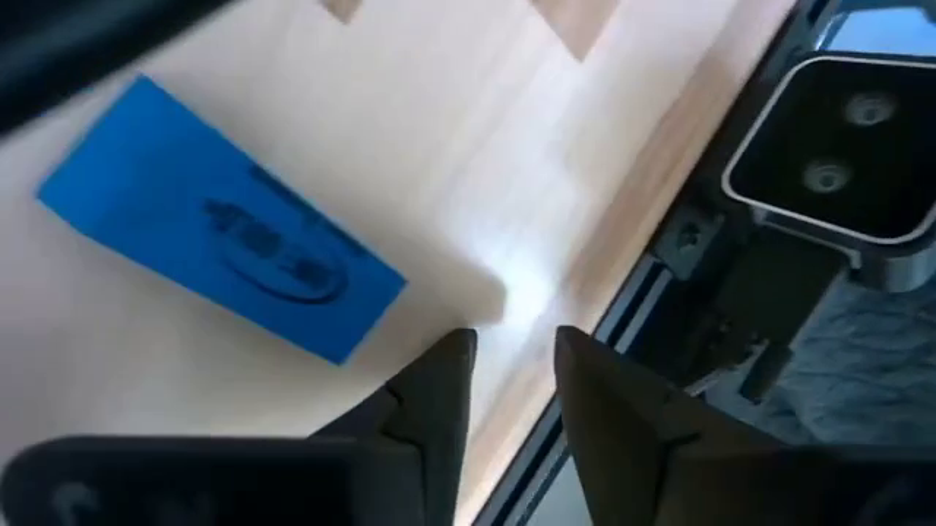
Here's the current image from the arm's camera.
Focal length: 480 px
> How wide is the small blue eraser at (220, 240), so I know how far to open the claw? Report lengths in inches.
0.7 inches
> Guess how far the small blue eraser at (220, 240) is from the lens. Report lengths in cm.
6.2 centimetres
